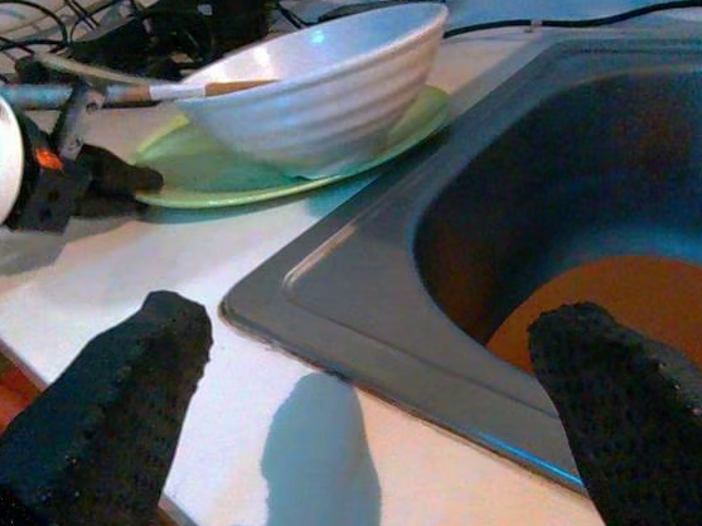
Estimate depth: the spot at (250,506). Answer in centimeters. It's about 15.0 centimeters away.
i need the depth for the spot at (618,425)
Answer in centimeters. I'd estimate 7.6 centimeters.
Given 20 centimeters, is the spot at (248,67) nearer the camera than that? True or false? false
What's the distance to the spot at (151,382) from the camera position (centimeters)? 7.4 centimeters or so.
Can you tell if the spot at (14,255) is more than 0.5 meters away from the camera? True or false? false
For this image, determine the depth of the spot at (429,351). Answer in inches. Roughly 7.2 inches.
